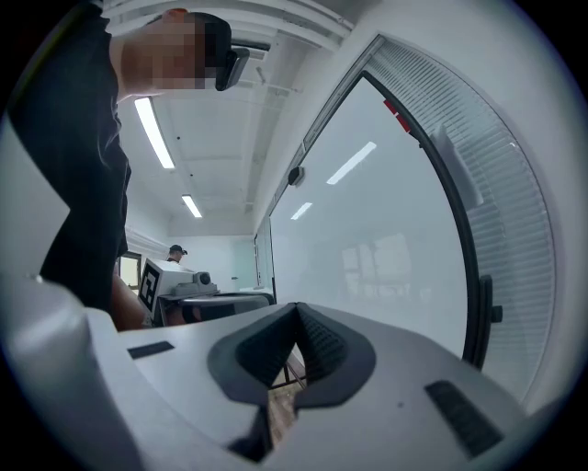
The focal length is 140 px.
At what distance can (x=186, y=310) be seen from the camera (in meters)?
0.123

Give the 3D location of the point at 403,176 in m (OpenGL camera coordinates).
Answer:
(0.220, 0.123, -0.227)

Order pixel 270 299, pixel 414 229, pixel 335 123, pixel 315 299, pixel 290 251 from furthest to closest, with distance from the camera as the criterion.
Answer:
pixel 290 251 > pixel 315 299 > pixel 335 123 > pixel 414 229 > pixel 270 299

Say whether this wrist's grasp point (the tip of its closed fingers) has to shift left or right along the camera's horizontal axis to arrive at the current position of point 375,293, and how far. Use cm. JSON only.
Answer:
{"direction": "right", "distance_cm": 20.3}

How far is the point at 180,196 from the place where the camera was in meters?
3.256

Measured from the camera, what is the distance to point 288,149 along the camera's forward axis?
5.331 ft

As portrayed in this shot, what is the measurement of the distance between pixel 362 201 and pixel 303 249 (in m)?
0.386

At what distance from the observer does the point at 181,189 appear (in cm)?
299.1

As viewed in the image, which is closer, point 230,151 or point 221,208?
point 230,151

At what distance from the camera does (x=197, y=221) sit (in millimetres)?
4363

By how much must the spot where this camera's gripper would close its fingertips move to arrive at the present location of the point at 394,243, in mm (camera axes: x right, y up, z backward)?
(219, 38, -153)

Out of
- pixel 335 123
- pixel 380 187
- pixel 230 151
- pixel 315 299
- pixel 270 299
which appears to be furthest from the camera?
pixel 230 151

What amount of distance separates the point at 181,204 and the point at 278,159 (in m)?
3.721

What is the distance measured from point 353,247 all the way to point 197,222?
544.7 cm

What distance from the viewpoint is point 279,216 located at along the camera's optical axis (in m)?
1.006

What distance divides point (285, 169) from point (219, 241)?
383.6 cm

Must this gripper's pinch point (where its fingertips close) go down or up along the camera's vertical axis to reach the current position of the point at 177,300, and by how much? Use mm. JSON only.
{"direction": "down", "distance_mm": 24}

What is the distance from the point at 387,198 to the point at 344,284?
0.895 feet

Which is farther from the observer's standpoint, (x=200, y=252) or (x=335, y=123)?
(x=200, y=252)

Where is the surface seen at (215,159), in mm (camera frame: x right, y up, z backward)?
(-1743, 1678, -2563)

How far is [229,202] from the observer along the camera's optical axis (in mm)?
4298

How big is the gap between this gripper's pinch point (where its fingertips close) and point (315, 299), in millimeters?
515

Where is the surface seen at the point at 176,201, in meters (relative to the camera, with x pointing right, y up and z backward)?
(-3.636, 1.061, -3.441)

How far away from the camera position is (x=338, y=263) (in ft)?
1.422

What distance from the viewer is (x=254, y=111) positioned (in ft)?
5.515

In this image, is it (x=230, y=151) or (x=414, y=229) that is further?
(x=230, y=151)

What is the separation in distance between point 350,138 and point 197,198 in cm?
458.6
